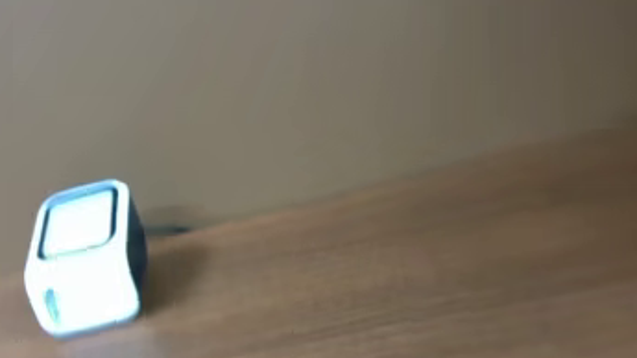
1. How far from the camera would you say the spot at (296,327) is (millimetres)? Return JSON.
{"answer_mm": 436}
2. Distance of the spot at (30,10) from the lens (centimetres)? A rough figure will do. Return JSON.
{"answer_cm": 54}
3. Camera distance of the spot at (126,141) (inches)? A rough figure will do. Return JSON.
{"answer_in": 23}
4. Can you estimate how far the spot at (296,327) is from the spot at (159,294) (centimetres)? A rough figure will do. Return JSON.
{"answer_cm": 16}
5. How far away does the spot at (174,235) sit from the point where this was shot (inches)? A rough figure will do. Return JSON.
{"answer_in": 25}
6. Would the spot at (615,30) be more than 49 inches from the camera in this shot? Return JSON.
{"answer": false}
